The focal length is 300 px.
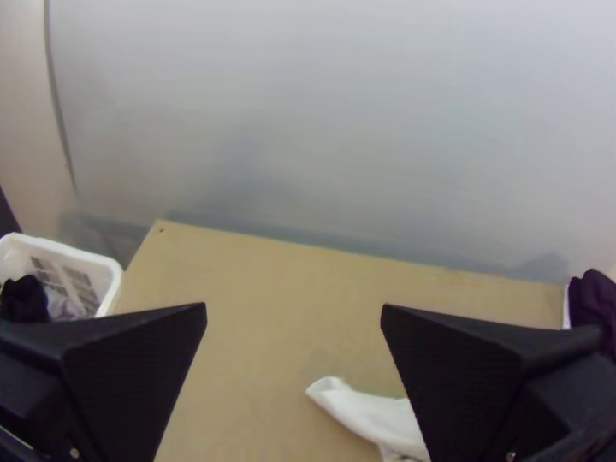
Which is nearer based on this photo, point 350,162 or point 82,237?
point 350,162

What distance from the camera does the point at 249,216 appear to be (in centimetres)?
66.0

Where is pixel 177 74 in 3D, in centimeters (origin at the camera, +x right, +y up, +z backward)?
(-23.7, 29.1, -45.2)

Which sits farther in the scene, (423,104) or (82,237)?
(82,237)

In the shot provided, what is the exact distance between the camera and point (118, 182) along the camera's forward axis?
2.042 feet

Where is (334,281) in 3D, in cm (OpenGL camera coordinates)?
(4.3, -8.4, -48.2)

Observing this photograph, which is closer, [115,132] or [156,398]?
[156,398]

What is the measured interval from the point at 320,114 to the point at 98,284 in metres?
0.506

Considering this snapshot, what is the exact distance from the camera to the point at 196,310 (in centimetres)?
9.4

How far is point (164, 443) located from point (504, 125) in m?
0.746

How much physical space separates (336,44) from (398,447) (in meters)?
0.583

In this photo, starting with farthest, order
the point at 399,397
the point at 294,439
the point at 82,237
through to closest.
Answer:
the point at 82,237, the point at 399,397, the point at 294,439

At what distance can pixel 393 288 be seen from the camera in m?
0.492

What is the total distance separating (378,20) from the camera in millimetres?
372

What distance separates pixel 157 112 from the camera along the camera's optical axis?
50.3cm

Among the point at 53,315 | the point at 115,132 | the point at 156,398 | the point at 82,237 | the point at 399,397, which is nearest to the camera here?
the point at 156,398

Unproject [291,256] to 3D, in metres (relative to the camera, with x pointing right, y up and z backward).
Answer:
(-0.029, -0.044, -0.510)

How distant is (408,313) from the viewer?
8.8 centimetres

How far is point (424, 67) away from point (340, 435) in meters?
0.563

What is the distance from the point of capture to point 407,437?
287 millimetres

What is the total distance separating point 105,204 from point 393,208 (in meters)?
0.740

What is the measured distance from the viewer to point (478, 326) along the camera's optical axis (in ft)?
0.211

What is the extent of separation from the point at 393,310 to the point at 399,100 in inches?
18.30
